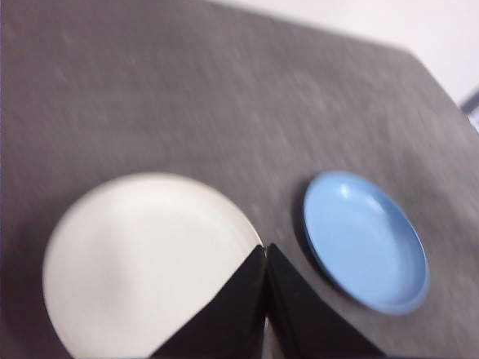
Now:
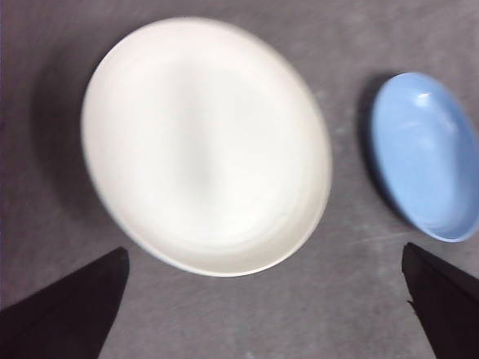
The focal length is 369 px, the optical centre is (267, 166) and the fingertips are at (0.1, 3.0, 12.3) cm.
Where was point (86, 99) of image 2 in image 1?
[45, 265]
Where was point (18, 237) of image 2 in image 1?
out of view
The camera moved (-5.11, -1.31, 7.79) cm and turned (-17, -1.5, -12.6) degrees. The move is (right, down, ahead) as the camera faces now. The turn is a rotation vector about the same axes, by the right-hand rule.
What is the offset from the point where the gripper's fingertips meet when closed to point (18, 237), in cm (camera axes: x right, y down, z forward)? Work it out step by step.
In image 1: out of view, so can't triangulate
Estimated depth ≈ 21.7 cm
Right of the camera ≈ -14.5 cm
Down from the camera ≈ 4.1 cm
Offset = (right, down, depth) − fingertips = (-14.5, 4.1, 21.7) − (0.1, 3.0, 12.3) = (-14.6, 1.1, 9.4) cm
Between the fingers? no
